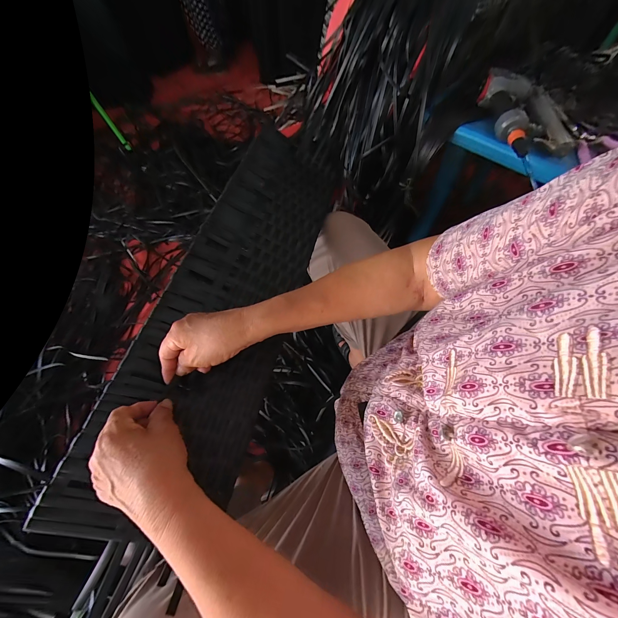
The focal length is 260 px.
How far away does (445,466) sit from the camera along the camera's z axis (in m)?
0.18

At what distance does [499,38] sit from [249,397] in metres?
0.92

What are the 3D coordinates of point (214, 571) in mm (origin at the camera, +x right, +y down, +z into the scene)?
(-73, 204, 204)

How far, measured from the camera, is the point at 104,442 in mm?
239

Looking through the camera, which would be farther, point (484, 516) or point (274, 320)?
point (274, 320)

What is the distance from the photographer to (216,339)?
0.928ft

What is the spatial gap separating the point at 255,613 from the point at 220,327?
230 mm

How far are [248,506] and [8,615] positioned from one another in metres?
0.51

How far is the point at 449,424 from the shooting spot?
0.19 meters

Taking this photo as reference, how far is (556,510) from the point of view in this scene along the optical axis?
0.411 feet

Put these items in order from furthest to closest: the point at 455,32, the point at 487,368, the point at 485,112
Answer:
the point at 485,112
the point at 455,32
the point at 487,368

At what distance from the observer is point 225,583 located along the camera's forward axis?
20.1 centimetres

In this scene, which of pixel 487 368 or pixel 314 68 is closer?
pixel 487 368

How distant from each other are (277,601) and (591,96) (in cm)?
120.5

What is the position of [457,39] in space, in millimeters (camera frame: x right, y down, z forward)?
(295, -533, 520)

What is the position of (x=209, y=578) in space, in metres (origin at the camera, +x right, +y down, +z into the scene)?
(-0.077, 0.208, 0.202)

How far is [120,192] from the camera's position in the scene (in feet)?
4.33

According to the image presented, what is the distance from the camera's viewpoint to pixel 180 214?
3.767ft

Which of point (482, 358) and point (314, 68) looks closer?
point (482, 358)

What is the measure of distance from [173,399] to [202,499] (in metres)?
0.14

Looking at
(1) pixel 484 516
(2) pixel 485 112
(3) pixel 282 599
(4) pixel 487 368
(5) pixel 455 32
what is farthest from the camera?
(2) pixel 485 112

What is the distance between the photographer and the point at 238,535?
225 millimetres

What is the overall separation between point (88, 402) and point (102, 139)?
1.35 m
